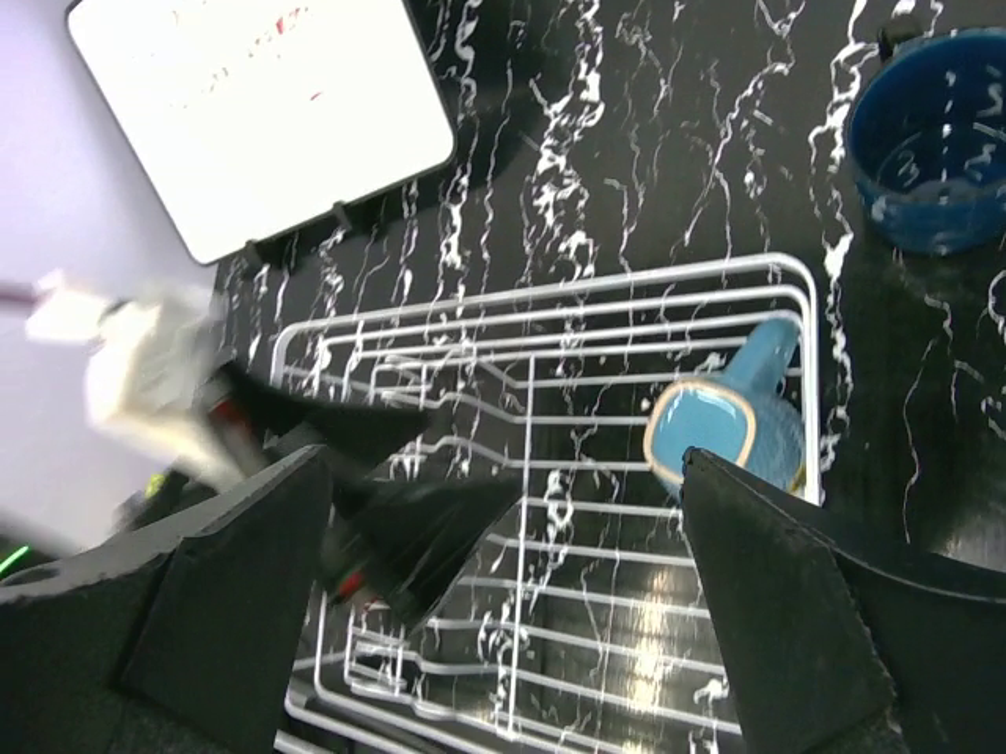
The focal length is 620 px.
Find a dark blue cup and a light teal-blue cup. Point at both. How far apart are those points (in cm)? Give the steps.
Dark blue cup: at (928, 124), depth ≈ 34.5 cm
Light teal-blue cup: at (731, 412), depth ≈ 28.5 cm
Gap in the image plane ≈ 20.9 cm
Depth gap = 34.5 - 28.5 = 6.0 cm
Distance = sqrt(gap in the image plane^2 + depth gap^2) = sqrt(20.9^2 + 6.0^2) = 21.7 cm
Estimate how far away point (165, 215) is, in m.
0.769
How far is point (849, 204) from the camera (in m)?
0.387
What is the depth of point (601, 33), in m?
0.516
